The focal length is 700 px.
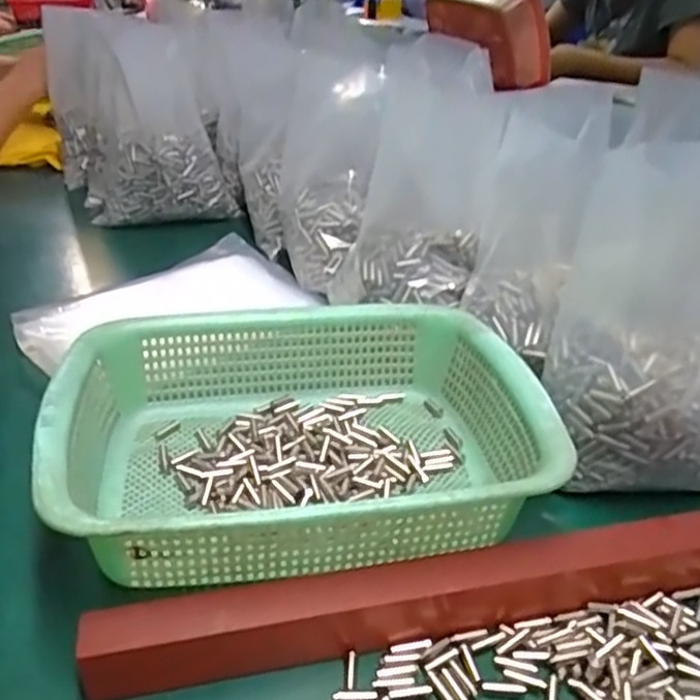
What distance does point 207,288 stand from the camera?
696mm

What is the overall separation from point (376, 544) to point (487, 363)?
0.552 feet

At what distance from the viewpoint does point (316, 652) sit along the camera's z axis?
1.186 feet

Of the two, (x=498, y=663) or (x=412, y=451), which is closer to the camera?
(x=498, y=663)

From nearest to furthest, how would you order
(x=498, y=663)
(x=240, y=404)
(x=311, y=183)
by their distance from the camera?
(x=498, y=663)
(x=240, y=404)
(x=311, y=183)

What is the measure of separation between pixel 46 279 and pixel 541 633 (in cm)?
57.7

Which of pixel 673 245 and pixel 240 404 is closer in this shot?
pixel 673 245

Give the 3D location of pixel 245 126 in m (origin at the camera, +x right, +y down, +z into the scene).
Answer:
(-0.122, -0.262, 0.818)

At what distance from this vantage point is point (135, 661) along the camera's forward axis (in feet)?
1.070

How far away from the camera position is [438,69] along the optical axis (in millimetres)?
646

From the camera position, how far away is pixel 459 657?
364 mm

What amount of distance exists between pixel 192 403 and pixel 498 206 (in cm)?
27.6

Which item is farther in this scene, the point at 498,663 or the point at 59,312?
the point at 59,312

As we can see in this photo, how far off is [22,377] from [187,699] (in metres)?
0.340

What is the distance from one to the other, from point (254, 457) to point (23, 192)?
686 mm

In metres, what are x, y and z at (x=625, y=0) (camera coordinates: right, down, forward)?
(0.551, -0.701, 1.426)

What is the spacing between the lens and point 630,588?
40.0cm

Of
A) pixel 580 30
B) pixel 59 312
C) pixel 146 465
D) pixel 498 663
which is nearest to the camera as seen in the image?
pixel 498 663

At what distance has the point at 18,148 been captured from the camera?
101.7 centimetres

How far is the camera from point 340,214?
700 mm

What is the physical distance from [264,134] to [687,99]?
1.474 feet

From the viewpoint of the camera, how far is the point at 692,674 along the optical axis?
357 mm

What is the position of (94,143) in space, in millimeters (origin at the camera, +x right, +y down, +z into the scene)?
(-324, -263, 881)
